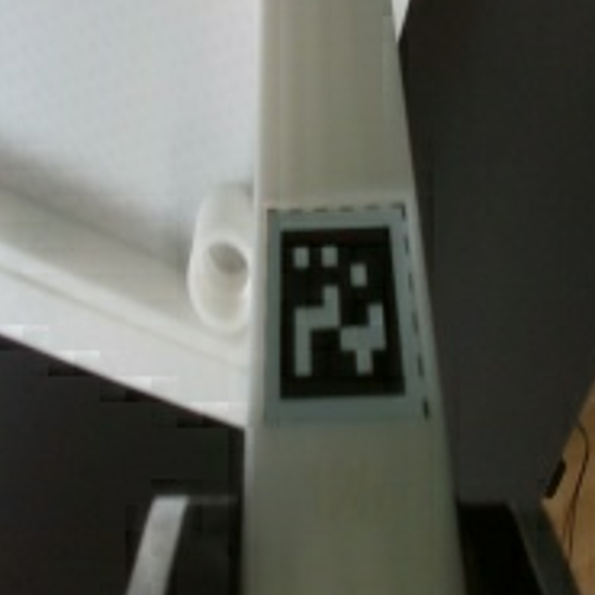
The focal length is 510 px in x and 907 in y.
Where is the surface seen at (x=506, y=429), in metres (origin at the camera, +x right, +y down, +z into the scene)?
(0.125, 0.044, 0.304)

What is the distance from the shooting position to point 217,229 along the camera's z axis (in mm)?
223

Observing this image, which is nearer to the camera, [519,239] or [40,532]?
[519,239]

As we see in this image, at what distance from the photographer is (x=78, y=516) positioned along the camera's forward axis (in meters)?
0.321

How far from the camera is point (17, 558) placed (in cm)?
33.2

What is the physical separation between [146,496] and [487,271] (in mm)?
214

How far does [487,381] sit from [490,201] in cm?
6.8

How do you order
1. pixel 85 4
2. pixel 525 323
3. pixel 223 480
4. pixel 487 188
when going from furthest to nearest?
pixel 223 480 → pixel 525 323 → pixel 487 188 → pixel 85 4

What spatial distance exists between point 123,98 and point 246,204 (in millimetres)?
61

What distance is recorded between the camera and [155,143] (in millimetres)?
238

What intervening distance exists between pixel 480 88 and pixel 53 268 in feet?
0.658

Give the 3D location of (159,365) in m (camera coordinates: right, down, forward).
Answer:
(-0.066, 0.018, 0.246)

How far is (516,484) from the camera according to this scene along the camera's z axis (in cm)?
31.9

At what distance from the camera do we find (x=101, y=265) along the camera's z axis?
0.240 metres

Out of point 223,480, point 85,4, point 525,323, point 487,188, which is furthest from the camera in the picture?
point 223,480

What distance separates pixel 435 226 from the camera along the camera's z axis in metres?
0.259

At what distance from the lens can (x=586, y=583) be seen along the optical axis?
1540 mm

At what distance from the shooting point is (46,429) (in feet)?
0.978

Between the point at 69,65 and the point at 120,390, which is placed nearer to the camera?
the point at 69,65

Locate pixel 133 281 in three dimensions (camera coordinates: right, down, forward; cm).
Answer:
(-7.7, -0.4, 24.2)

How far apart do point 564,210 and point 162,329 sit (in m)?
0.203

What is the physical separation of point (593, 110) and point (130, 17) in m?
0.215

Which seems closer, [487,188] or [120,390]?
[487,188]
